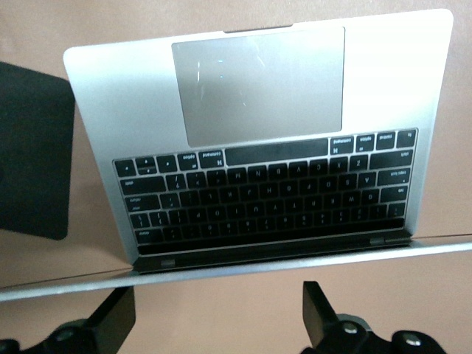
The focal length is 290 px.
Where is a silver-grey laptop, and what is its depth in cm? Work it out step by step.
Position in the image: (269, 144)
Endpoints: (98, 162), (433, 125)
Size in pixels = √((433 − 98)² + (162 − 125)²) = 337 px
True size ≈ 30.0 cm
Distance from the camera = focal length × true size / size in pixels = 290 × 30.0 / 337 = 25.8 cm
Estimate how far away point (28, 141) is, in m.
0.251
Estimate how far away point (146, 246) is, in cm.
29.0
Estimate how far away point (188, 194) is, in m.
0.269
